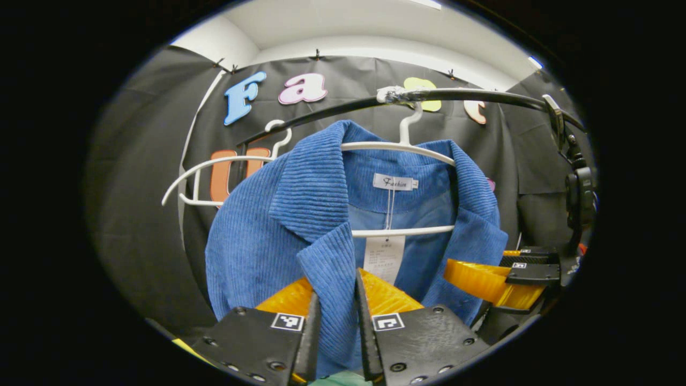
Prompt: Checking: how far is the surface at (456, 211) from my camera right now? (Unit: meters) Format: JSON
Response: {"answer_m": 0.169}

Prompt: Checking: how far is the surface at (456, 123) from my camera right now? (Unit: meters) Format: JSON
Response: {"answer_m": 0.531}

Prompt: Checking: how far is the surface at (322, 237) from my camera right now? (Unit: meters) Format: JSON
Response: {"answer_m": 0.112}

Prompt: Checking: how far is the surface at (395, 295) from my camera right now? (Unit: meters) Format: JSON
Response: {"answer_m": 0.088}

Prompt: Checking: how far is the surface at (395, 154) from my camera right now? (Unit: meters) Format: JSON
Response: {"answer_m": 0.170}

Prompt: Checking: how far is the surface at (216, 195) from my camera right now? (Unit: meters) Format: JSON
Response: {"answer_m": 0.576}

